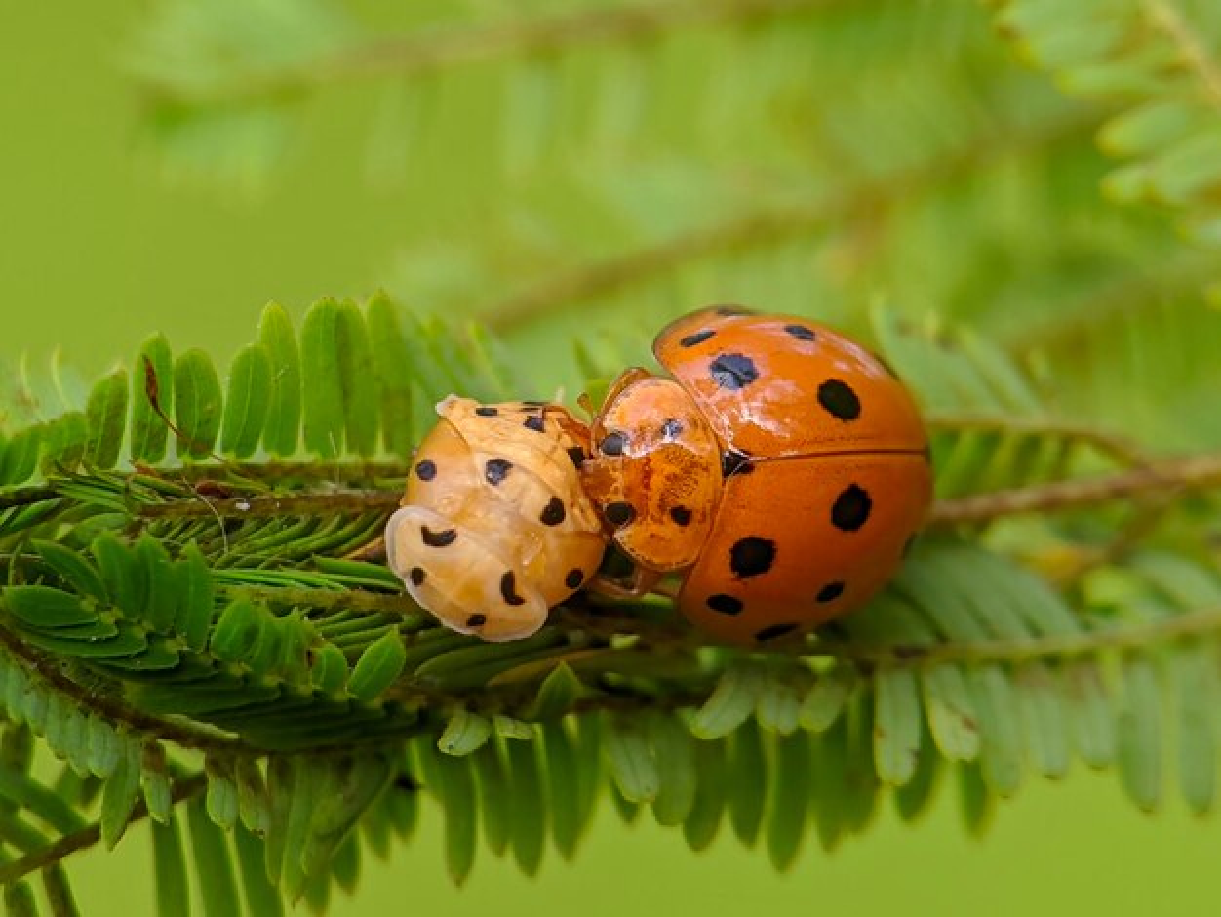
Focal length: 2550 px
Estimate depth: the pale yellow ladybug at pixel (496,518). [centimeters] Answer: ~5.0 cm.
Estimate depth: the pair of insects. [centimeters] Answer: ~5.2 cm.
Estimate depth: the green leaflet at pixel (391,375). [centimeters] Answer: ~5.1 cm.
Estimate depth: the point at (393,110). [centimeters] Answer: ~7.6 cm.
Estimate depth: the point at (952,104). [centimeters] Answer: ~7.3 cm.
